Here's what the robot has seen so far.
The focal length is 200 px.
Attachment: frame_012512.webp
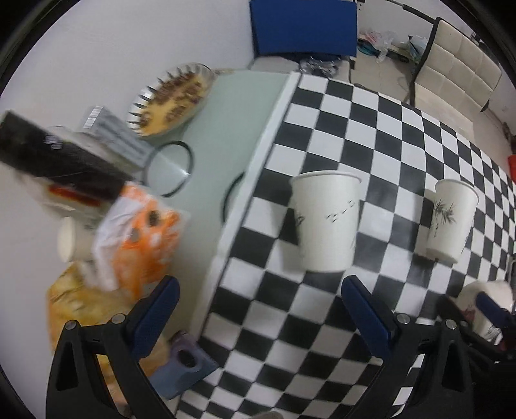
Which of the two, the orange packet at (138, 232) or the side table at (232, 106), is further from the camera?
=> side table
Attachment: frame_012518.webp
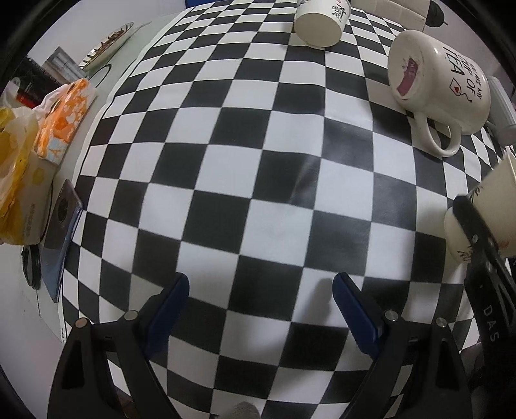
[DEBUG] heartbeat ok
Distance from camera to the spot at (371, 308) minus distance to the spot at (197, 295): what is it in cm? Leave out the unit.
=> -5.6
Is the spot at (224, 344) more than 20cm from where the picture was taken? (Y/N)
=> N.
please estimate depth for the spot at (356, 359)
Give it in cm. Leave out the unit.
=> 11.0
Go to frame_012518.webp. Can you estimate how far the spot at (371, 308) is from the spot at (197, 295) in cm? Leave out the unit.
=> 11.1
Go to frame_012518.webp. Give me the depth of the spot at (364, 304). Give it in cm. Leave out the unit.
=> 7.7
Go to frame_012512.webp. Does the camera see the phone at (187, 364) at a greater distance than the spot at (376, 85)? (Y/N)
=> N.
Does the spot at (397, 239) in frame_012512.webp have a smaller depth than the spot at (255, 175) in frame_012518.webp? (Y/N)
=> N.
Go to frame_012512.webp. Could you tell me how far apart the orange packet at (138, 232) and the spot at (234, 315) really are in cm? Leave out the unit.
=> 15.9
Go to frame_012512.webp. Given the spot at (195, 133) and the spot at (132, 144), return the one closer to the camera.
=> spot at (132, 144)
